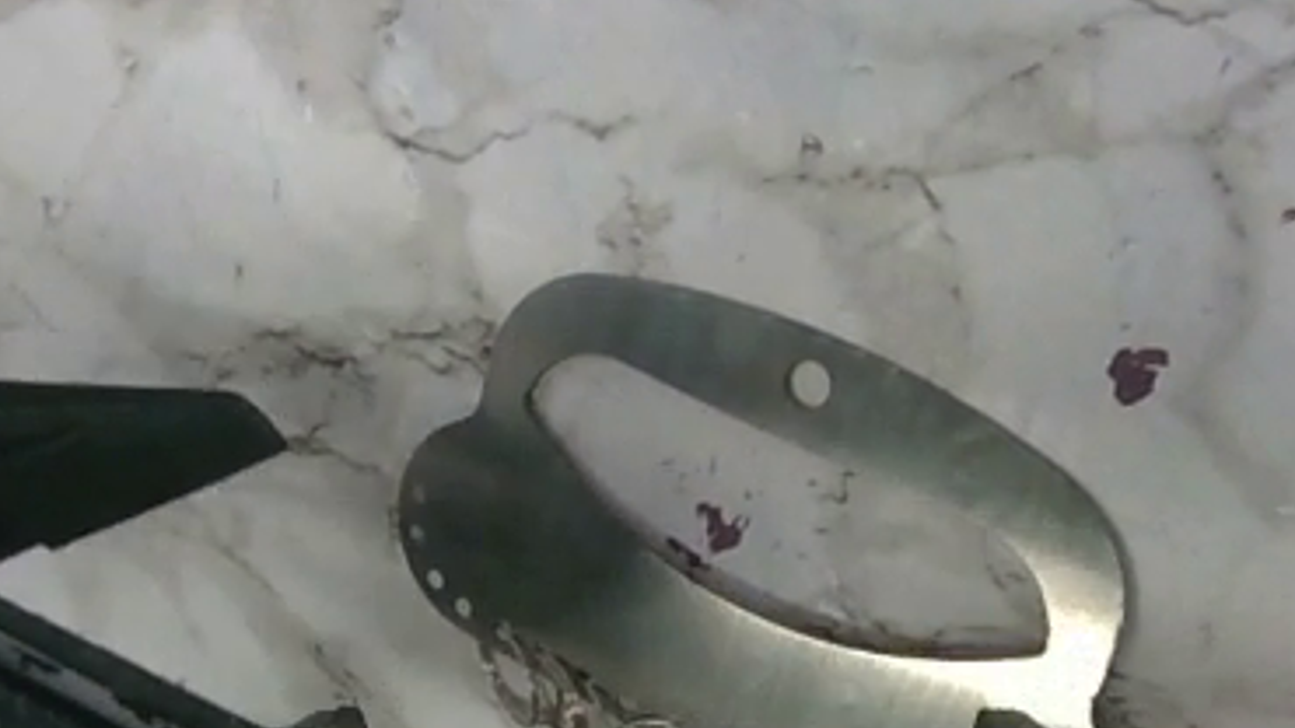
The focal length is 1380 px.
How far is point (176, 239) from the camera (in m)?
0.291
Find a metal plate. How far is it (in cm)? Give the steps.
Location: (516, 547)
Edges: (485, 400), (1090, 702)
Size in pixels = √((1090 - 485)² + (702 - 400)²) = 676 px
Real size ≈ 12.4 cm
Depth = focal length · real size / size in pixels = 1380 · 12.4 / 676 = 25.3 cm
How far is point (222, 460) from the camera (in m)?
0.231
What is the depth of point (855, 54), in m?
0.204
